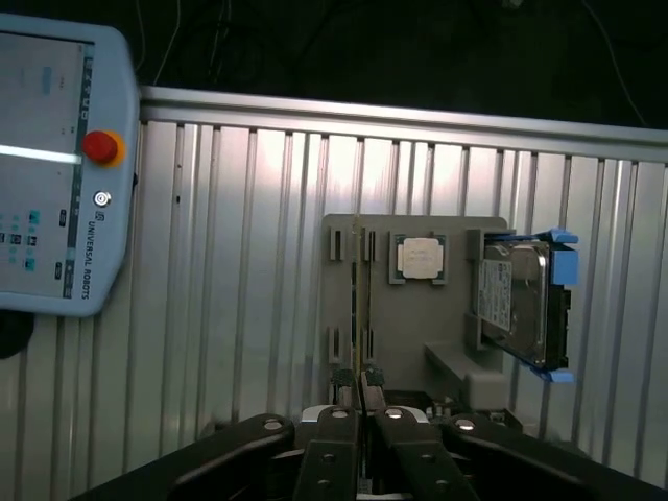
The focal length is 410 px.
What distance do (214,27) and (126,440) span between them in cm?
121.4

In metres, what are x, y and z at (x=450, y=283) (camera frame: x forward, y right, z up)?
(0.459, 0.131, -0.031)

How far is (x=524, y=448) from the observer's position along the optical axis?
0.090 metres

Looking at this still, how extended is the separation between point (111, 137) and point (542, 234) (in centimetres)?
40.2

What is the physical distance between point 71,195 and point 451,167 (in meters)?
0.406

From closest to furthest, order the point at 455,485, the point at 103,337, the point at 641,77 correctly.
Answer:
the point at 455,485
the point at 103,337
the point at 641,77

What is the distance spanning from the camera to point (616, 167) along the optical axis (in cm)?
47.2

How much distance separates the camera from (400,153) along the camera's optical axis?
0.461m

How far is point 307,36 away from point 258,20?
158 mm

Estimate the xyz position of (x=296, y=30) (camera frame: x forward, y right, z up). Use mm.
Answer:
(1244, -109, 686)

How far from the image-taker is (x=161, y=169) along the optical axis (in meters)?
0.453

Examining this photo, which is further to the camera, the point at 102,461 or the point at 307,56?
the point at 307,56

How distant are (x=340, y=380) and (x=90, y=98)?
1.368ft

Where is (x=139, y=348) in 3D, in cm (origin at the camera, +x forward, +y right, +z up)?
(45.6, -21.6, -10.3)

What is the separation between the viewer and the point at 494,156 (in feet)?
1.524

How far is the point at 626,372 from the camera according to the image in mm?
478

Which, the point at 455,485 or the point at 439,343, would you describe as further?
the point at 439,343

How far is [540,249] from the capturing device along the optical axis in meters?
0.323

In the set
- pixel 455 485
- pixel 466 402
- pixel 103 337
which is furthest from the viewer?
pixel 103 337

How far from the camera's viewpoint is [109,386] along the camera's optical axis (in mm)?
456

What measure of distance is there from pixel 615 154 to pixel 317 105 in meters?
0.347

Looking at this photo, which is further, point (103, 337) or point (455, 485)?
point (103, 337)

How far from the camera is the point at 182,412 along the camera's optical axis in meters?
0.461
